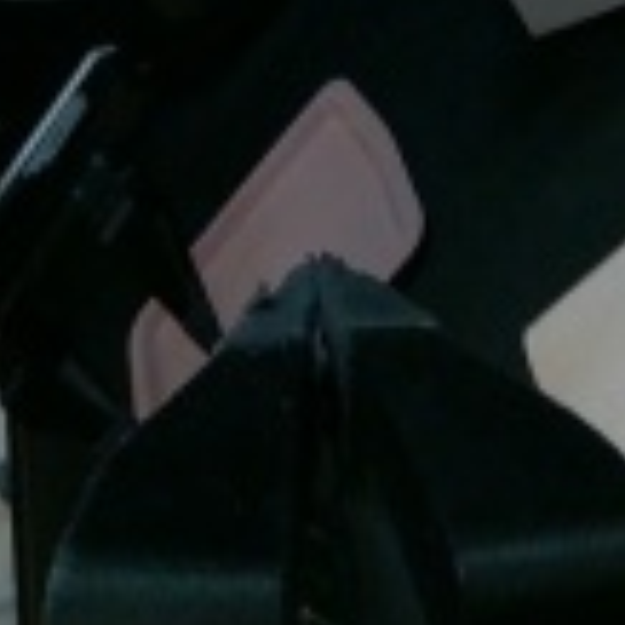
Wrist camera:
Prompt: Which of point (559,364) or point (312,203) is the shorter distance from the camera?
Response: point (559,364)

Prompt: Which is the more faraway one, point (278,169) or point (209,461)?
Response: point (278,169)

Prompt: In this picture, how far from the camera is point (484,587)? Use inches. Number only.
Response: 2.9

Prompt: Which is nearest the camera out of point (415,163) and point (547,518)?
Response: point (547,518)

Prompt: Tell me how far it is between point (278,169) and point (484,587). Use inches. Number only.
Response: 21.0

Prompt: I'd like to know the distance between point (559,364) and point (415,163). Use inches. Number only.
Response: 8.8

